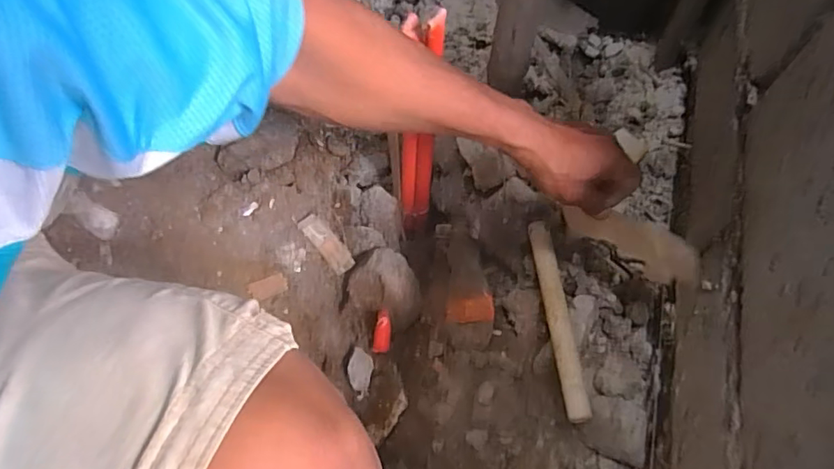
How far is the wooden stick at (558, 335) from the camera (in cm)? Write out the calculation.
Edges: (536, 221), (581, 423)
True size ≈ 23.7 cm
Size in the image = √((581 − 536)² + (423 − 221)²) = 207 px
Focal length ≈ 530 px
Distance = focal length × true size / size in the image = 530 × 23.7 / 207 = 60.7 cm
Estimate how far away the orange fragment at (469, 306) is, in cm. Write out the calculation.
Edges: (445, 311), (494, 306)
True size ≈ 6.6 cm
Size in the image = √((494 − 445)² + (311 − 306)²) = 49 px
Distance = focal length × true size / size in the image = 530 × 6.6 / 49 = 71.4 cm
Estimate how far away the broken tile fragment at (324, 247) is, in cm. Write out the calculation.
Edges: (305, 217), (348, 270)
True size ≈ 9.5 cm
Size in the image = √((348 − 305)² + (270 − 217)²) = 68 px
Distance = focal length × true size / size in the image = 530 × 9.5 / 68 = 74.0 cm
